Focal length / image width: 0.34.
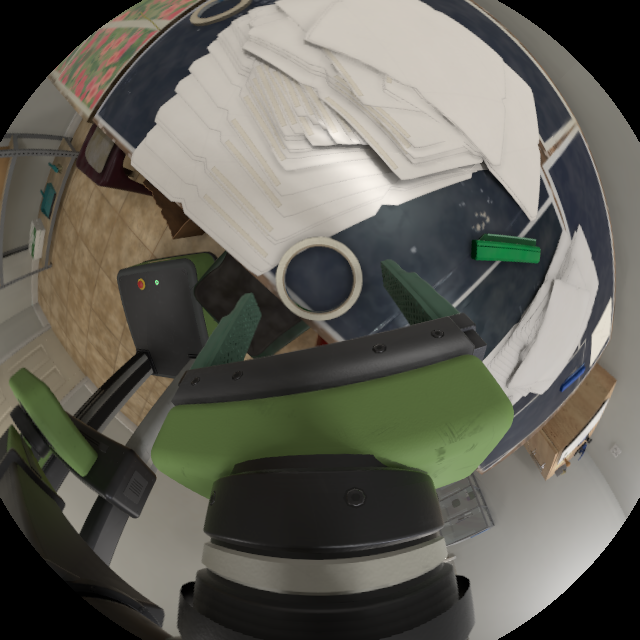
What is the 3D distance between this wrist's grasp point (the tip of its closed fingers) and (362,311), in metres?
0.091

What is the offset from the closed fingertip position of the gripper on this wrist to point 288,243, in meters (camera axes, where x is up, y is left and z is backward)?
(0.056, 0.032, -0.042)

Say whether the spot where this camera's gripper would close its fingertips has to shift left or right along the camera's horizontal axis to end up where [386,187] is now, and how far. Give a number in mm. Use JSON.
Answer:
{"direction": "right", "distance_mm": 72}

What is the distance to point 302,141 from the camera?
0.174 m

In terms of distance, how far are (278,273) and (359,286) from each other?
0.090m

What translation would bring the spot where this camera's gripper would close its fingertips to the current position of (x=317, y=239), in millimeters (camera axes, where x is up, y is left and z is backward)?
(57, 1, -34)

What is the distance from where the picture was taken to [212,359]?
108 millimetres

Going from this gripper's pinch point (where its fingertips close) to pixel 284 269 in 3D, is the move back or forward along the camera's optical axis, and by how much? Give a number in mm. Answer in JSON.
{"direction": "forward", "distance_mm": 47}

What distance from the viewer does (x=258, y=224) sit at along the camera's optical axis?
216mm

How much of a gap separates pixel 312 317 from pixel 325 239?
0.089m

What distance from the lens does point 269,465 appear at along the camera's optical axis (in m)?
0.038

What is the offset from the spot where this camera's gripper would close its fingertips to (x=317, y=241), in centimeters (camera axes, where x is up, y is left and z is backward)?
(5.5, 0.1, -3.5)

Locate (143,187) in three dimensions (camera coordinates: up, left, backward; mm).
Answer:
(548, 729, -584)

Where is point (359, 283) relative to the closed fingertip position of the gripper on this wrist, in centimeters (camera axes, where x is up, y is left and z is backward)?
(1.4, -4.5, -5.3)

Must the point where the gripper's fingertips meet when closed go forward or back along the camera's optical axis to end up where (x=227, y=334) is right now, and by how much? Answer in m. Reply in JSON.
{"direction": "back", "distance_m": 0.055}

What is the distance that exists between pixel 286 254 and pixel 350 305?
0.298ft

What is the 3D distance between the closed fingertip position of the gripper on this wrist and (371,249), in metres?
0.089

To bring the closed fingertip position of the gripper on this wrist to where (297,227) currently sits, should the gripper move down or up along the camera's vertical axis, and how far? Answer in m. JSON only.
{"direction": "up", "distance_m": 0.071}

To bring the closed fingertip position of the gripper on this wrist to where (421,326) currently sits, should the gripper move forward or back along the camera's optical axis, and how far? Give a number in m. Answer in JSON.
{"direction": "back", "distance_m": 0.112}

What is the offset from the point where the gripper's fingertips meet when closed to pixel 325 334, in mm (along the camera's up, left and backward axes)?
(-44, -8, -86)
